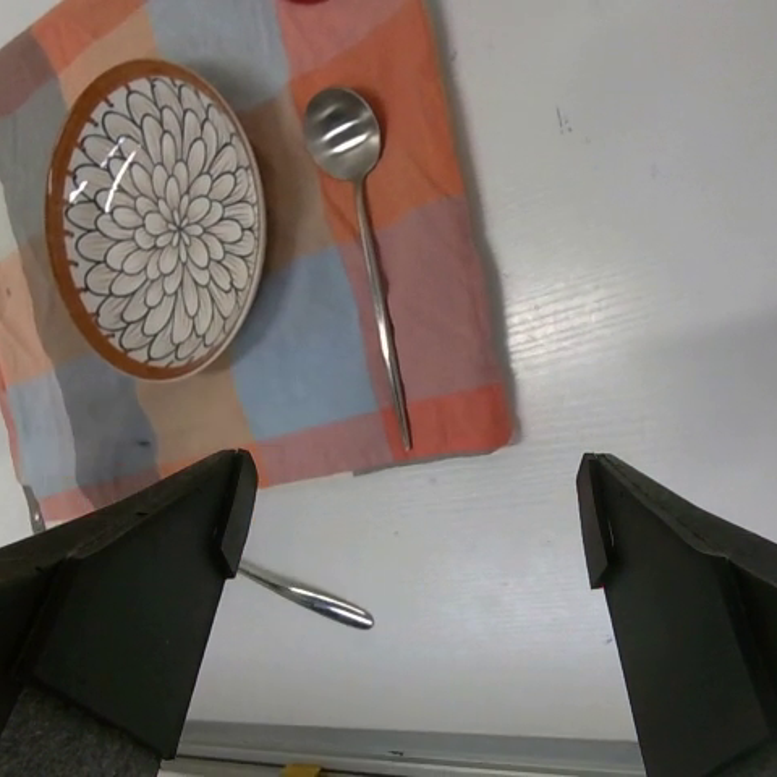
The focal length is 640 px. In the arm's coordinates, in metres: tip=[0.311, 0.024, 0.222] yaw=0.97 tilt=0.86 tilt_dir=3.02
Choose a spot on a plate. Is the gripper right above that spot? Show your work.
Plate: pixel (156, 219)
Spot straight below the gripper: (614, 376)
Error right in the picture ≈ -0.318 m
Error up in the picture ≈ 0.095 m
Picture right, in the arm's axes = (cos(yaw), sin(yaw)) = (cos(0.97), sin(0.97)) = (0.565, 0.825)
Picture up, in the arm's axes = (-sin(yaw), cos(yaw)) = (-0.825, 0.565)
Move = error right * picture right + error up * picture up = -0.318 * (0.565, 0.825) + 0.095 * (-0.825, 0.565) = (-0.258, -0.209) m
Goal = tip + move = (0.311, 0.024) + (-0.258, -0.209) = (0.053, -0.185) m
Distance to move = sqrt((-0.258)^2 + (-0.209)^2) = 0.332 m
Lined up (within 0.02 m)? 0.332 >= 0.02, so no
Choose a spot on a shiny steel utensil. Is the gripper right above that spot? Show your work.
Shiny steel utensil: pixel (343, 130)
Spot straight below the gripper: (614, 376)
Error right in the picture ≈ -0.150 m
Error up in the picture ≈ 0.134 m
Picture right, in the arm's axes = (cos(yaw), sin(yaw)) = (cos(0.97), sin(0.97)) = (0.565, 0.825)
Picture up, in the arm's axes = (-sin(yaw), cos(yaw)) = (-0.825, 0.565)
Move = error right * picture right + error up * picture up = -0.150 * (0.565, 0.825) + 0.134 * (-0.825, 0.565) = (-0.195, -0.048) m
Goal = tip + move = (0.311, 0.024) + (-0.195, -0.048) = (0.116, -0.024) m
Distance to move = sqrt((-0.195)^2 + (-0.048)^2) = 0.201 m
Lined up (within 0.02 m)? 0.201 >= 0.02, so no
